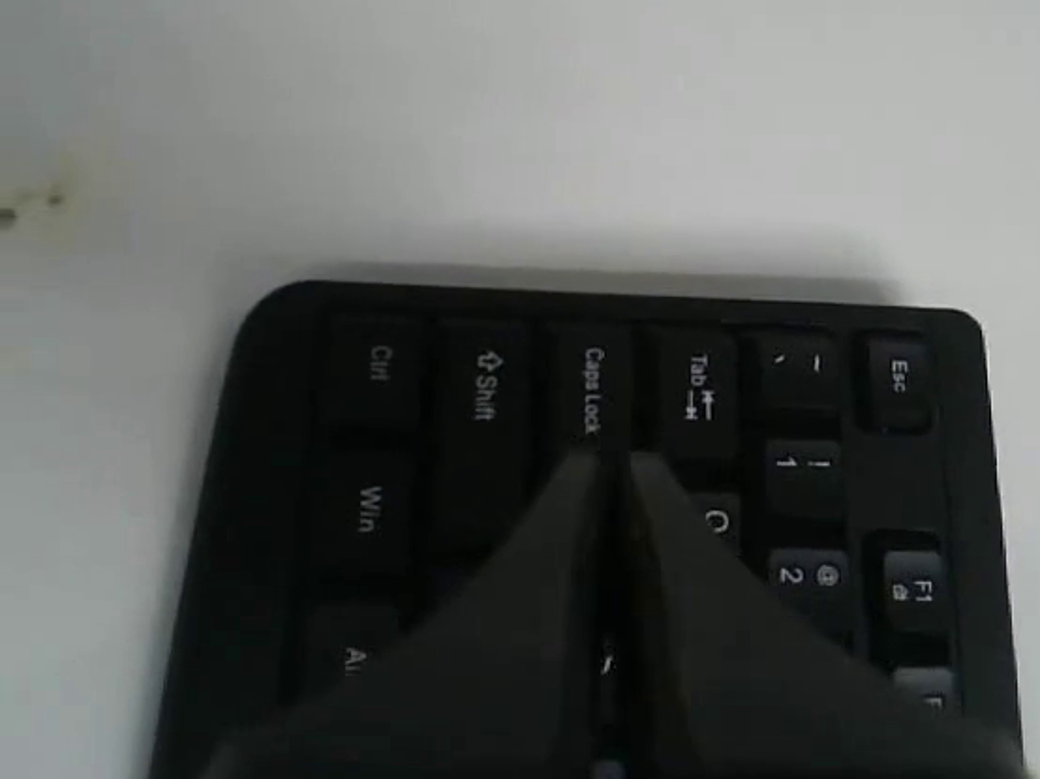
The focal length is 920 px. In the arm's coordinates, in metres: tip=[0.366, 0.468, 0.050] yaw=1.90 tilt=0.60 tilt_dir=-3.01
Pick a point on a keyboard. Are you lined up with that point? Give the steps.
Keyboard: pixel (398, 419)
Where the gripper would land, going straight down: (560, 552)
Gap right in the image ≈ -0.031 m
Gap up in the image ≈ 0.022 m
Image right, in the arm's axes = (cos(yaw), sin(yaw)) = (cos(1.90), sin(1.90)) = (-0.323, 0.946)
Image up, in the arm's axes = (-sin(yaw), cos(yaw)) = (-0.946, -0.323)
Move = gap right × image right + gap up × image up = -0.031 × (-0.323, 0.946) + 0.022 × (-0.946, -0.323) = (-0.011, -0.036) m
Target = tip + move = (0.366, 0.468) + (-0.011, -0.036) = (0.355, 0.432) m
Length of the move = √((-0.011)² + (-0.036)²) = 0.038 m
Lined up (within 0.02 m)? 0.038 ≥ 0.02, so no
